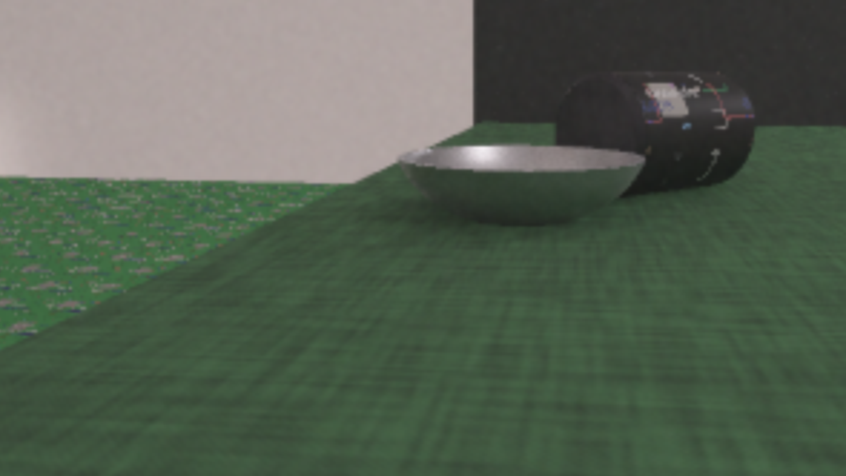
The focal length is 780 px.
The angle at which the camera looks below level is 12°.
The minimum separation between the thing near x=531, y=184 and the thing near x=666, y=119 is 0.2 inches.
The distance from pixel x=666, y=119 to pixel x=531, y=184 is 5.2 inches.
